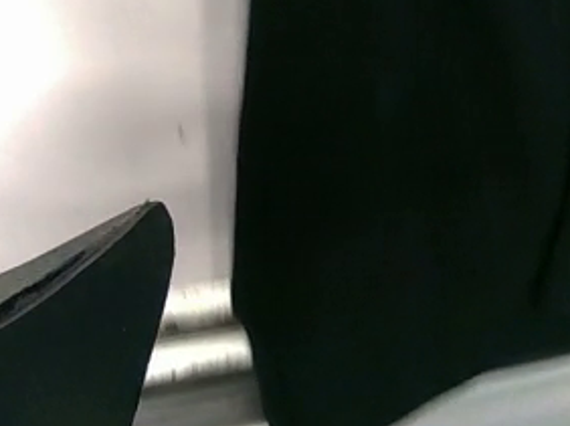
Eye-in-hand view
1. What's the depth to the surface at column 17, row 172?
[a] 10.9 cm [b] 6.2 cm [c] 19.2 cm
c
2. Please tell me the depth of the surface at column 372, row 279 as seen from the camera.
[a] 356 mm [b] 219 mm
b
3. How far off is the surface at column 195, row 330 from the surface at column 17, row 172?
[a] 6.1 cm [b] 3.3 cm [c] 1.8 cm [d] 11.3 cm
a
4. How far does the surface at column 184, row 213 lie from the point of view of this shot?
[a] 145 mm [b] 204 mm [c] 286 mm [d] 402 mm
b
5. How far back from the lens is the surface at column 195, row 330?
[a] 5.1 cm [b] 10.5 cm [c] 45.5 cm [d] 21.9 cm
d
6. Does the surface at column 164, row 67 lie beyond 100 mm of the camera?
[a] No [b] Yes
b
